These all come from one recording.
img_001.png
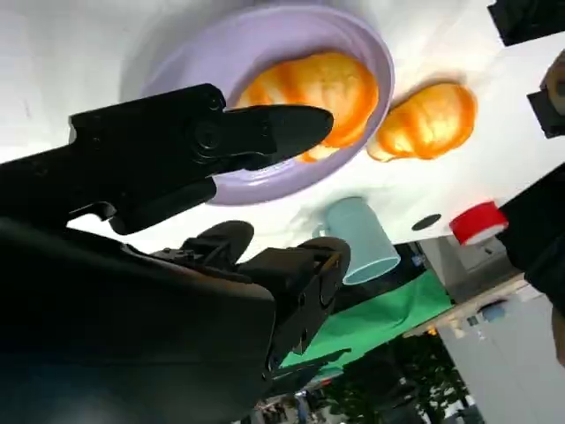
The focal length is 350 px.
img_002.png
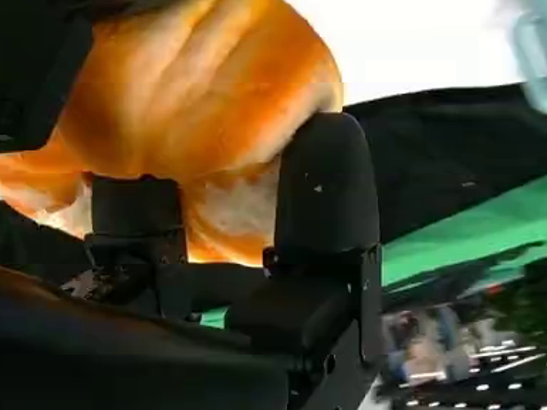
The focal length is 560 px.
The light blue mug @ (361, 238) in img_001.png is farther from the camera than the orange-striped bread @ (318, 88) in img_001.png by 8 inches.
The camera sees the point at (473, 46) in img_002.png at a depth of 17 inches.
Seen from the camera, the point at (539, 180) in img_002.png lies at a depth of 35 inches.
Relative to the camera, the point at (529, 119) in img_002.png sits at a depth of 36 inches.
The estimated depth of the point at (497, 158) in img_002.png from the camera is 35 inches.
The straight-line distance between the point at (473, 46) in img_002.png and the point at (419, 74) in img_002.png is 2 inches.
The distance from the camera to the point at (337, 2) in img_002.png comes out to 13 inches.
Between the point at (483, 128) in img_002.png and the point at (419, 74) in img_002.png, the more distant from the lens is the point at (483, 128) in img_002.png.
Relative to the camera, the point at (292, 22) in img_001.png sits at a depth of 8 inches.
